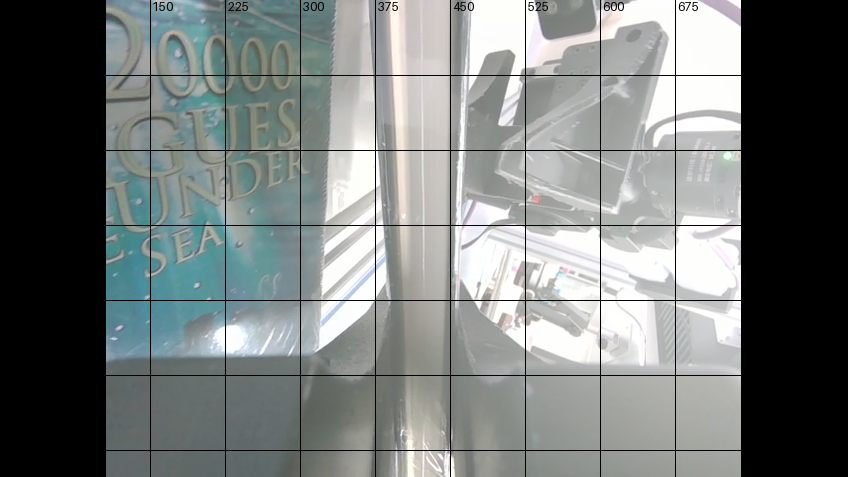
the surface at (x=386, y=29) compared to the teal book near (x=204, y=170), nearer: surface at (x=386, y=29)
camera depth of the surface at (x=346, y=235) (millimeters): 261
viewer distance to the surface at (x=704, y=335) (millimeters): 851
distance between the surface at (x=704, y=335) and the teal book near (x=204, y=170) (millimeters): 1028
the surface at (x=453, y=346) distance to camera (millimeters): 95
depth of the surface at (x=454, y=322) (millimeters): 99
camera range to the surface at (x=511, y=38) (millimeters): 503
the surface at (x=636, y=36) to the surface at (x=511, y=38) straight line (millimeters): 339
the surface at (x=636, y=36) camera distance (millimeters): 201
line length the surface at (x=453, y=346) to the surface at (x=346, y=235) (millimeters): 179
